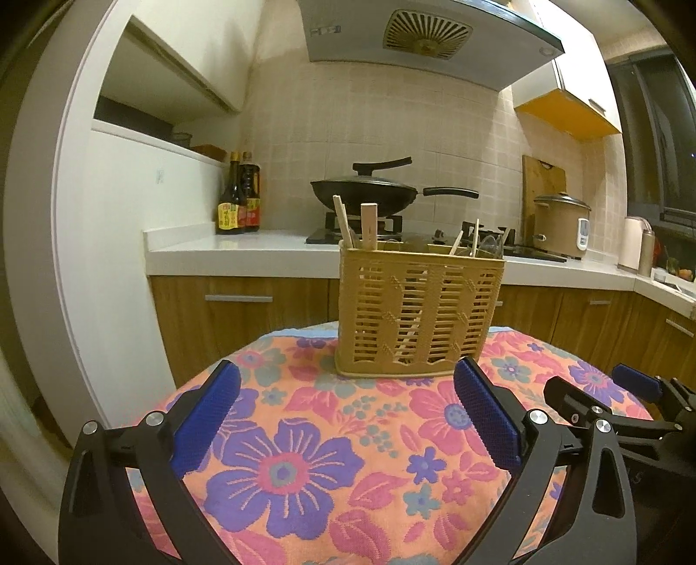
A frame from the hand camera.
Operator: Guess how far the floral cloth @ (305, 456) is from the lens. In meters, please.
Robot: About 0.181 meters
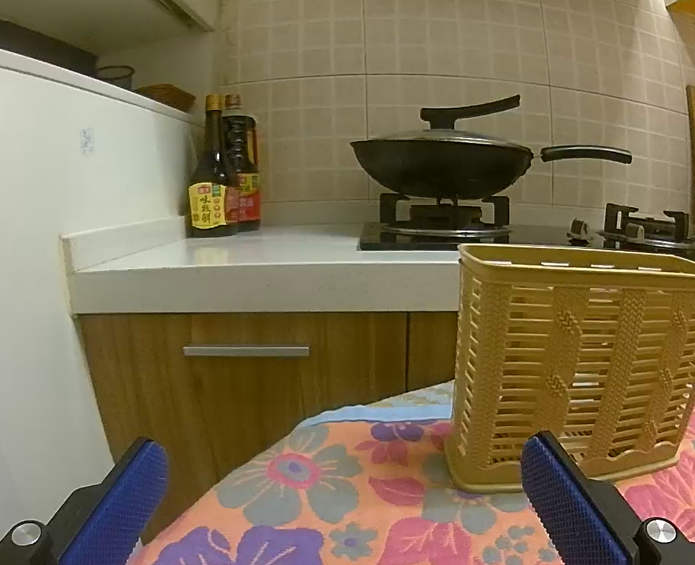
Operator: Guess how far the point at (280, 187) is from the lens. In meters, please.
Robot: About 1.009 meters
